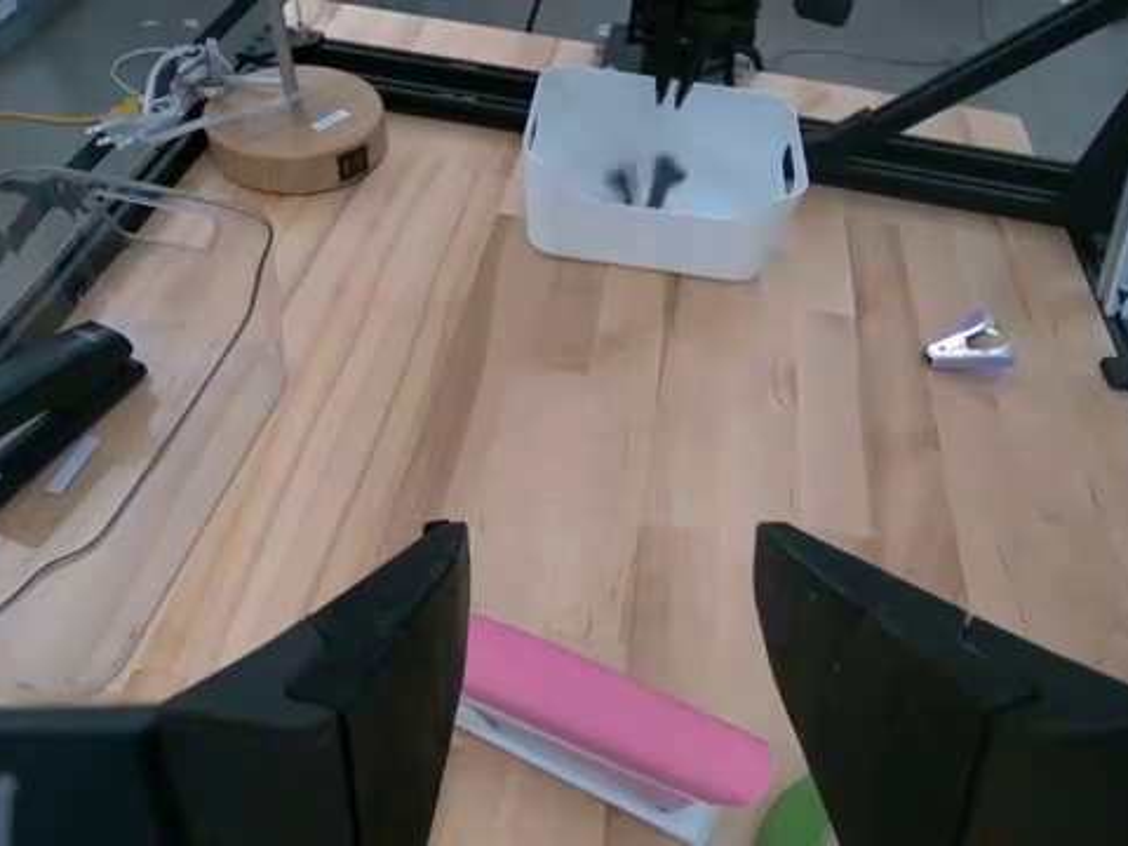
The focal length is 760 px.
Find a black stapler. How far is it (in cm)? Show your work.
Location: (34, 400)
Edge pixels: (2, 363), (55, 454)
Span in the image = √((55 - 2)² + (454 - 363)²) = 105 px
Physical span ≈ 5.6 cm
Distance = focal length × physical span / span in the image = 760 × 5.6 / 105 = 40.5 cm
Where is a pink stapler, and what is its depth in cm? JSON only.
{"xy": [666, 762], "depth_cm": 28.4}
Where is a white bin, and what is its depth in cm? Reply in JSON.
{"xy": [602, 130], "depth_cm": 60.6}
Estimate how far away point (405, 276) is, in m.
0.542
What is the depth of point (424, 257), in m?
0.557
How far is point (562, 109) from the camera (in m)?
0.591
